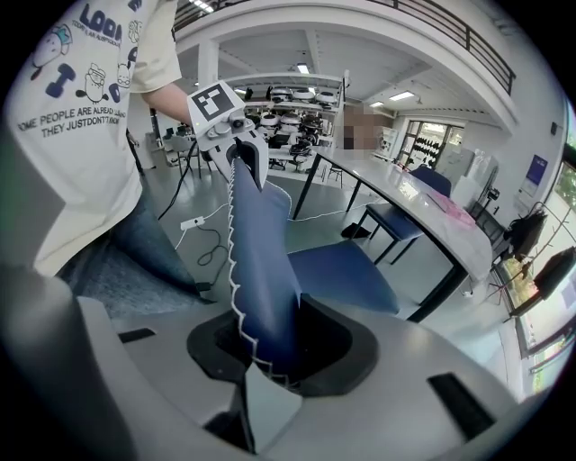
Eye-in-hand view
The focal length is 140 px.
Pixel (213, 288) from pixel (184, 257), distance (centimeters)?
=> 41.9 centimeters
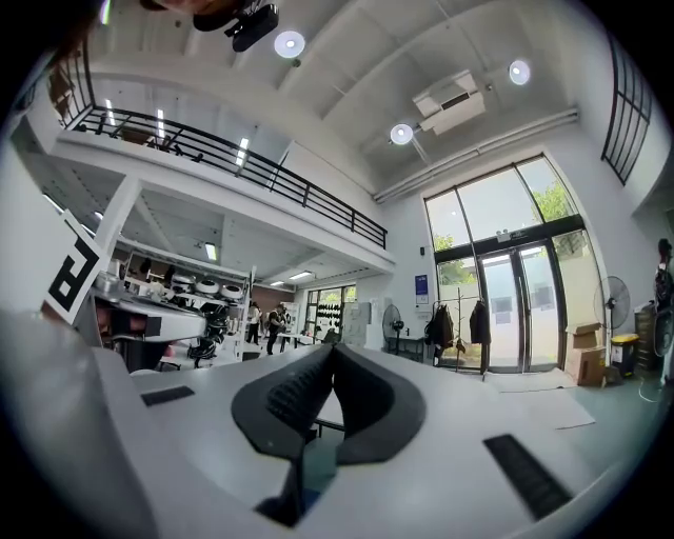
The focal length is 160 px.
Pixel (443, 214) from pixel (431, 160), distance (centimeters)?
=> 173.2 centimeters
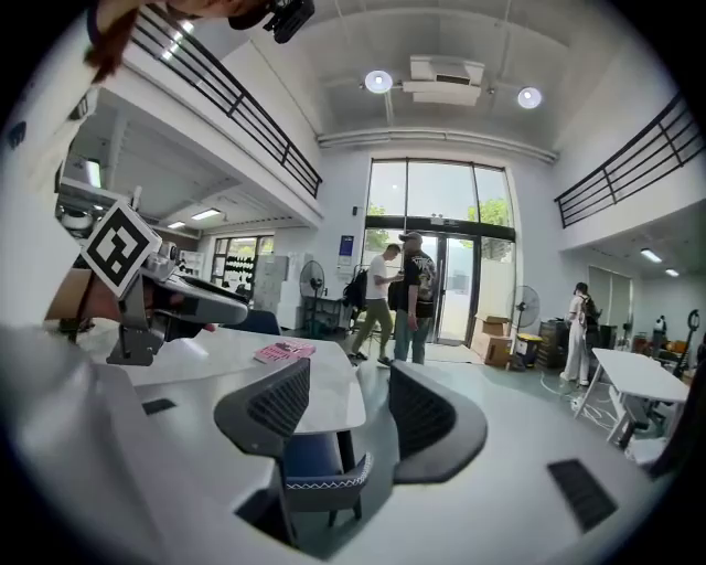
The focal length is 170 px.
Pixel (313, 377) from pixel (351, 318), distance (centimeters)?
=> 305.0 centimeters
